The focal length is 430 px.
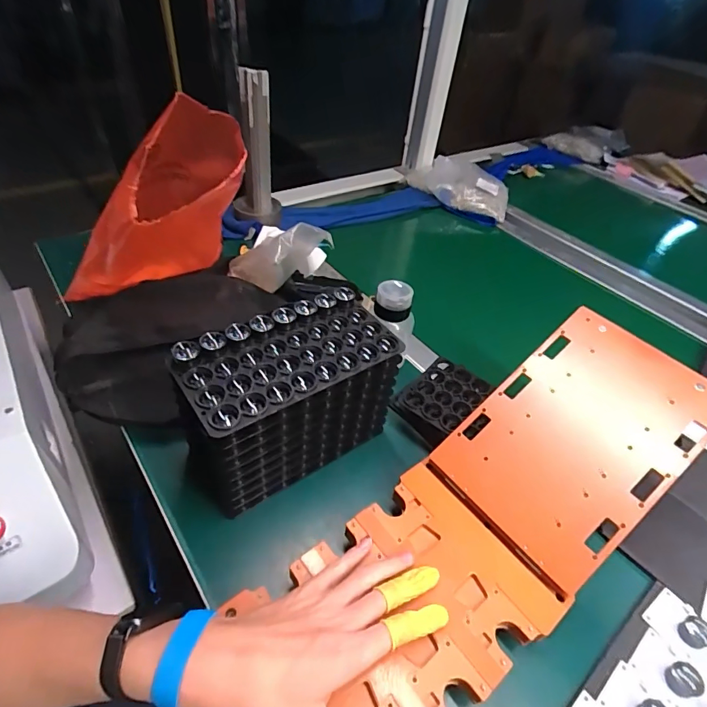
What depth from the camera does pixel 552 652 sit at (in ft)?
1.165

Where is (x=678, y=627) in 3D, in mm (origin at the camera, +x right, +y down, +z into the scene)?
(281, 236, 371)

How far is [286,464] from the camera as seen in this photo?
0.415 m

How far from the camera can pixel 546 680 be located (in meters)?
0.341

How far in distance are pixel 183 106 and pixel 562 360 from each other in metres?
0.529

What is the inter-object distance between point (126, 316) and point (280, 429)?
0.299 metres

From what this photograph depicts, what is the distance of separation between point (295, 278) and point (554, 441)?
404 millimetres

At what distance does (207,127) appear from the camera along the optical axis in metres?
0.551

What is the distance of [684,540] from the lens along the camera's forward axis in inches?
17.16

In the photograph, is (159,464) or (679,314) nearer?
(159,464)

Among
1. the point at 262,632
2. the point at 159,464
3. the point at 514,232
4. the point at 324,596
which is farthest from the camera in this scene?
the point at 514,232

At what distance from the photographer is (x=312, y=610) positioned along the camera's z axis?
313mm

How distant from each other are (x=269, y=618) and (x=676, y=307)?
0.809 metres

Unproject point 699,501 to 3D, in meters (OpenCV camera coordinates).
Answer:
(0.378, 0.162, 0.470)

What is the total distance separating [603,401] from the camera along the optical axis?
41.0cm

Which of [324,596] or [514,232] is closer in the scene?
[324,596]

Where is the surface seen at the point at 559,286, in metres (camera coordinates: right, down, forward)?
(0.399, -0.130, 0.832)

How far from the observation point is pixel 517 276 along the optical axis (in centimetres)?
87.2

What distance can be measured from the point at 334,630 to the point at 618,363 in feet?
1.155

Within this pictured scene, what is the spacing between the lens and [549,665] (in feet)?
1.144

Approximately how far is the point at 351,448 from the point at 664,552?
32.5cm

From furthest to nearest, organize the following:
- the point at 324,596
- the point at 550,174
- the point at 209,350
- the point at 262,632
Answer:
the point at 550,174, the point at 209,350, the point at 324,596, the point at 262,632
